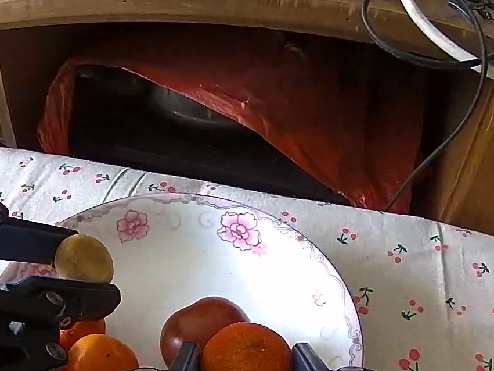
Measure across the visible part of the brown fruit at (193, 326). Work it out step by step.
True size ≈ 3.6 cm
Edge pixels: (160, 344), (235, 304)
Size in the image = √((235 − 160)² + (344 − 304)²) = 85 px
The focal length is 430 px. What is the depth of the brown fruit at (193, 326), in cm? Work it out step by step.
Distance = focal length × true size / size in the image = 430 × 3.6 / 85 = 18.2 cm
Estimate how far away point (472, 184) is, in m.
0.257
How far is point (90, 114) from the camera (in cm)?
37.1
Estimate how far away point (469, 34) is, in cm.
19.3
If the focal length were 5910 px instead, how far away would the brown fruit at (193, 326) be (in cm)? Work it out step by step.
Distance = focal length × true size / size in the image = 5910 × 3.6 / 85 = 250.3 cm
